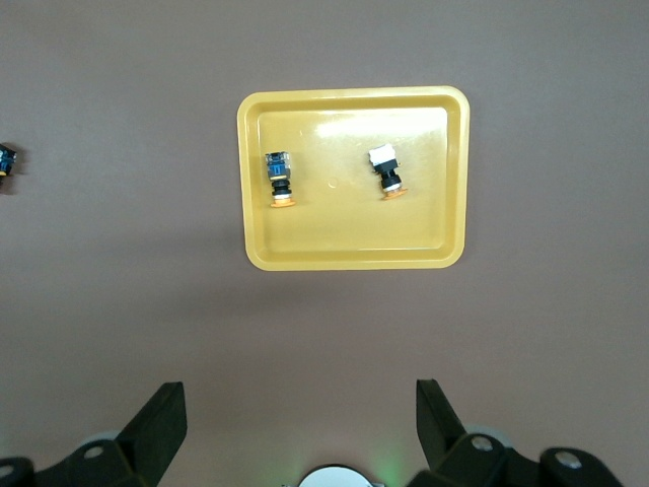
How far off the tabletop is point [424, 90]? 1.7 centimetres
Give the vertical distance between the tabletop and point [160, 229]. 0.0 centimetres
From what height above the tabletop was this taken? 61.1 centimetres
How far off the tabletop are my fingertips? 46.3 centimetres
